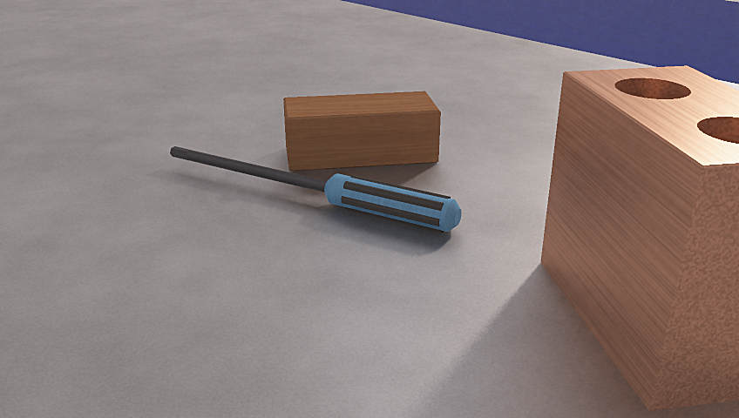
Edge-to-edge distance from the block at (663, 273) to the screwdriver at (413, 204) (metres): 0.035 m
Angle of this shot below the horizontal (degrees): 26 degrees
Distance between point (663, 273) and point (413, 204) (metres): 0.114 m
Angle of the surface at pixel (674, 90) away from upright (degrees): 0 degrees
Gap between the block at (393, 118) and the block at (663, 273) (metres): 0.096 m
